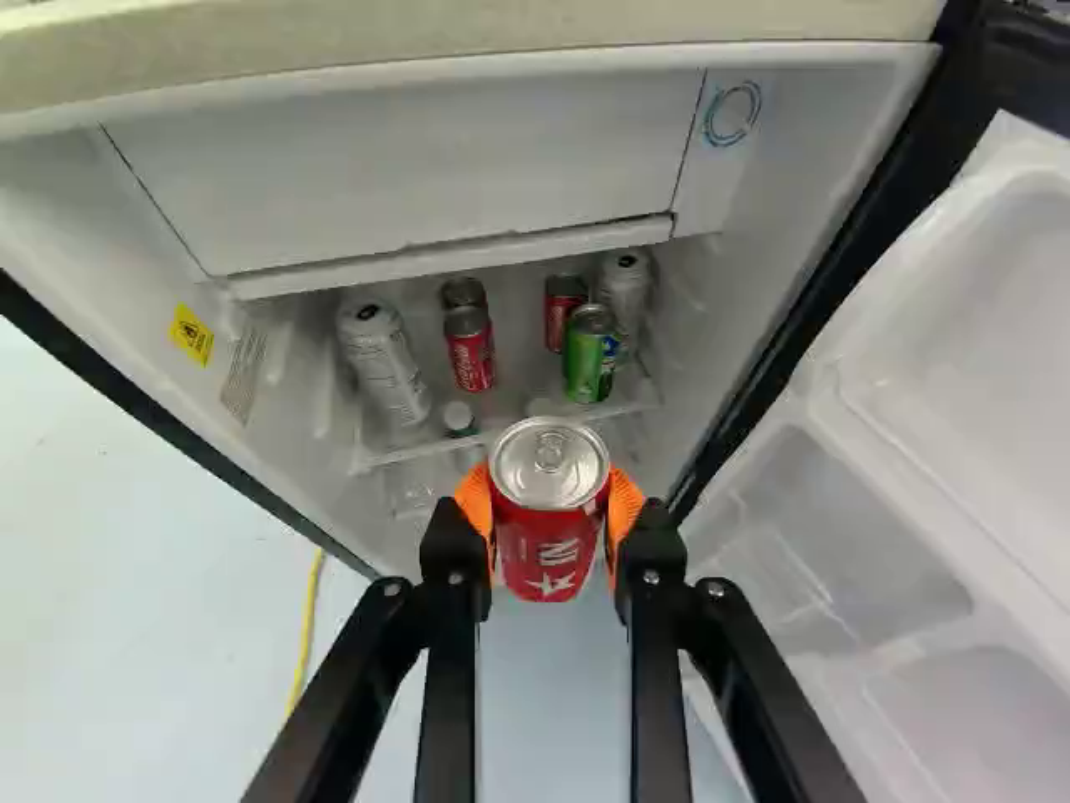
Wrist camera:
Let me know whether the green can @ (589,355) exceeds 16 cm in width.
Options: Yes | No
No

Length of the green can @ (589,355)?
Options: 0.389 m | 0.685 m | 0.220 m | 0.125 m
0.125 m

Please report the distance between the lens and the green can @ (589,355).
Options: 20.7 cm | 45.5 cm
45.5 cm

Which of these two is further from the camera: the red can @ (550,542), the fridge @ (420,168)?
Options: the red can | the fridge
the fridge

